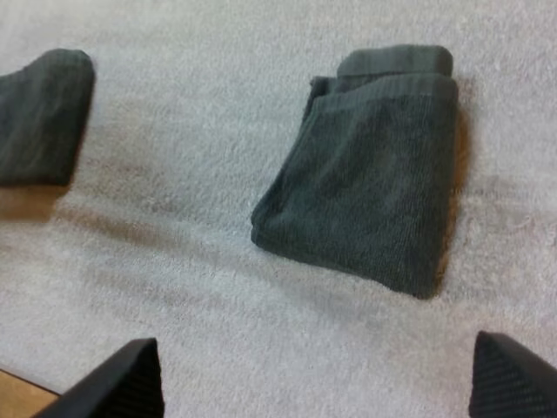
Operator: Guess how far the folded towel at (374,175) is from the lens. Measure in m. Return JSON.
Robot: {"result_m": 0.325}
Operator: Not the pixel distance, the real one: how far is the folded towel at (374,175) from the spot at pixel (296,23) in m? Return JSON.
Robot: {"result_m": 0.178}
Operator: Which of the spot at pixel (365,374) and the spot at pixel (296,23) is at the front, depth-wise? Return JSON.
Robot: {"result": "spot at pixel (365,374)"}
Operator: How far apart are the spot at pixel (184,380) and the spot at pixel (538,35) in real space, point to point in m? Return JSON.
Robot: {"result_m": 0.334}
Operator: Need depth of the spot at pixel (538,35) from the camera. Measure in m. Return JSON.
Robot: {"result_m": 0.337}
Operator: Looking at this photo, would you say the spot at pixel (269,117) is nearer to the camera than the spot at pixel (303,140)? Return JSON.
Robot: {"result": false}
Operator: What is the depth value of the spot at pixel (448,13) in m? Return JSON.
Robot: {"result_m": 0.370}
